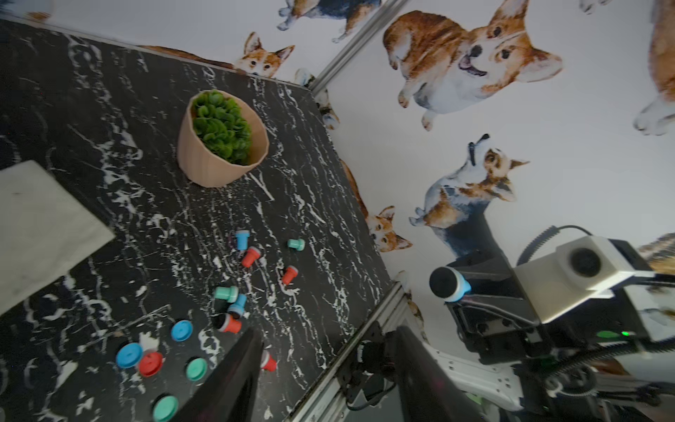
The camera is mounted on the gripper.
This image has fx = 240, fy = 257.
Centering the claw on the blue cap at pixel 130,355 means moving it 0.261 m to the left and 0.215 m down.
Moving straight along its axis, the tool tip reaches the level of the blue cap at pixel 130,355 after 0.130 m.
